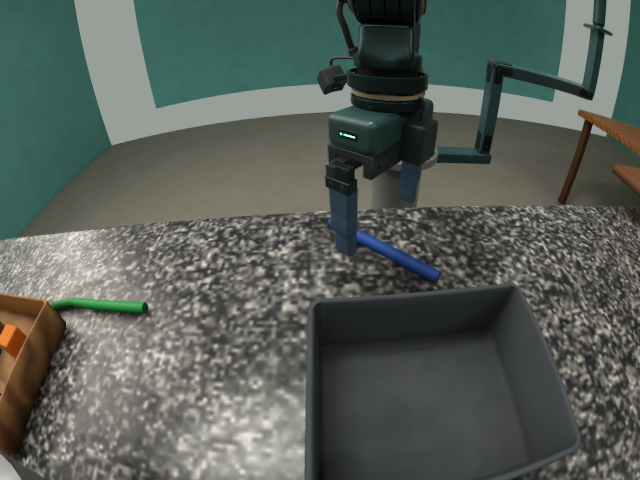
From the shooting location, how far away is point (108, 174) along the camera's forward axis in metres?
2.954

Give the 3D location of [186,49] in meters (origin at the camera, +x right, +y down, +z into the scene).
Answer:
(-2.690, -3.839, 4.717)

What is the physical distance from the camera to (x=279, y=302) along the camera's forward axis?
0.313m

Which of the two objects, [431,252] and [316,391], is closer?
[316,391]

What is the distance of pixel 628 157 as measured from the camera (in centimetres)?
293.0

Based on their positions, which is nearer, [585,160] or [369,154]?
[369,154]

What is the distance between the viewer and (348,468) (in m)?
0.178

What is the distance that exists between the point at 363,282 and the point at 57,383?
389 millimetres

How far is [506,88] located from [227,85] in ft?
19.966

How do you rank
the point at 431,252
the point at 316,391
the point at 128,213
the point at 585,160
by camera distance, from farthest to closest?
the point at 585,160 → the point at 128,213 → the point at 431,252 → the point at 316,391

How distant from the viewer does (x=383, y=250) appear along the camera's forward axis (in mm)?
346

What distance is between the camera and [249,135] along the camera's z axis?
129.15 inches

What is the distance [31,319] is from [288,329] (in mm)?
399

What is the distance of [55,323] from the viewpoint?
0.261 meters

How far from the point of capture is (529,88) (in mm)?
5066

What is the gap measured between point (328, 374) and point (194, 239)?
27.5 centimetres

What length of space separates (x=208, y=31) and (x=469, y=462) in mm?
6499

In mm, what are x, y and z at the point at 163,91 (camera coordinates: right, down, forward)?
(-3382, -3209, 5257)

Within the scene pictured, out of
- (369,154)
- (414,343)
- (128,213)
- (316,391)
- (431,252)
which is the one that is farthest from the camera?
(128,213)

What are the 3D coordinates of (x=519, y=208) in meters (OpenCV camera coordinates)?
(0.332, -0.052, 0.416)

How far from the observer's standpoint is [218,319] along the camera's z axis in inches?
11.72

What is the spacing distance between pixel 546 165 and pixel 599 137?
9.978 feet

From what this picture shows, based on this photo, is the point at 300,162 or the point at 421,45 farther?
the point at 421,45
